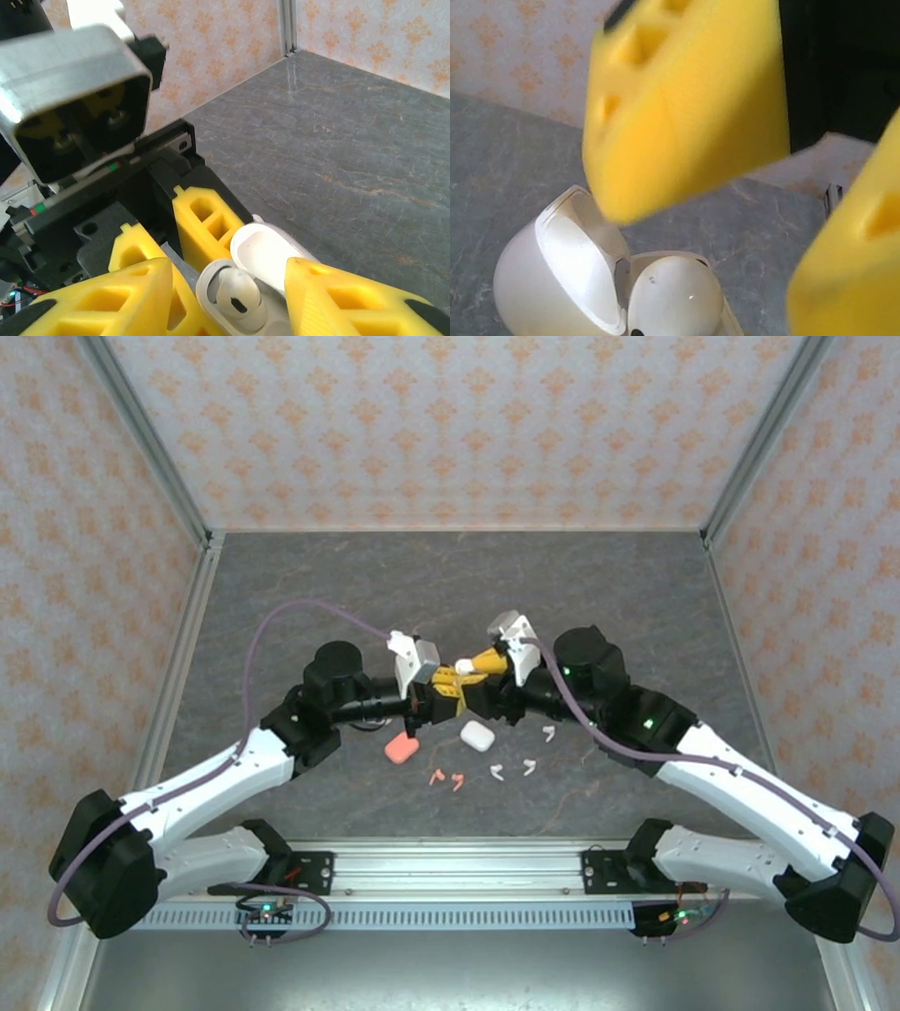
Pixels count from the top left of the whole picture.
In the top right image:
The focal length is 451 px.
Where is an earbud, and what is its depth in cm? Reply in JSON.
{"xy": [675, 307], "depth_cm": 6.8}
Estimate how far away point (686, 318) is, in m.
0.067
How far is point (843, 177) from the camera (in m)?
0.705
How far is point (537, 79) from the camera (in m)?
0.747
